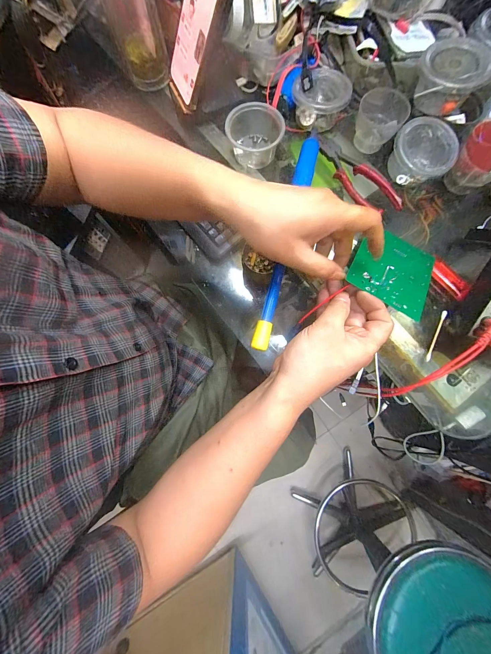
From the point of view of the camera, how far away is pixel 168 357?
16.34 inches

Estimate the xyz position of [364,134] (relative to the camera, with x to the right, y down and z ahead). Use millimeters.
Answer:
(169, -275, 360)

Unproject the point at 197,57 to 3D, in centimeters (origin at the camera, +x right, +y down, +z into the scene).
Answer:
(-6.0, -34.0, 31.9)

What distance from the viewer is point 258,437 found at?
0.820ft

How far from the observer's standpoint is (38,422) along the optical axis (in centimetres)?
22.9

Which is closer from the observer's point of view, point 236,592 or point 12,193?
point 12,193

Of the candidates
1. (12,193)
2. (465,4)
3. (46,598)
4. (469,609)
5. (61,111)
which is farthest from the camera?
(469,609)

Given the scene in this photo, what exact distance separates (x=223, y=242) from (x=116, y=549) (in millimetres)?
436

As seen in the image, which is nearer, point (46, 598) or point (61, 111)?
point (46, 598)

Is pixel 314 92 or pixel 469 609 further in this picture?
pixel 469 609

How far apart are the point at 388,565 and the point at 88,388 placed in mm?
734

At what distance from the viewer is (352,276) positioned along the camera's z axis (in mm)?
282

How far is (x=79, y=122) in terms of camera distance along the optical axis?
0.861ft

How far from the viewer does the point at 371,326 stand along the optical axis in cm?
26.5

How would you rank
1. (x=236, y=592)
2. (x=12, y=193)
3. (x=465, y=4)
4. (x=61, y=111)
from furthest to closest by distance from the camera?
(x=236, y=592)
(x=465, y=4)
(x=61, y=111)
(x=12, y=193)

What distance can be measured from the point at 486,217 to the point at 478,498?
0.925m

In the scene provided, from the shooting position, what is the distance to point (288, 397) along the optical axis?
0.245 m

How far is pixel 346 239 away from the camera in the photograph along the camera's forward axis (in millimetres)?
281

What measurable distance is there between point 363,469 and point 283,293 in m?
1.023

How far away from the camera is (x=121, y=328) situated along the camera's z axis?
33.5 centimetres

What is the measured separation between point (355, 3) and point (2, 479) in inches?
26.59

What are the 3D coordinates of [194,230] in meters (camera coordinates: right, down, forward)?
(-0.096, -0.180, 0.471)

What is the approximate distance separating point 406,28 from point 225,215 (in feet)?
1.213
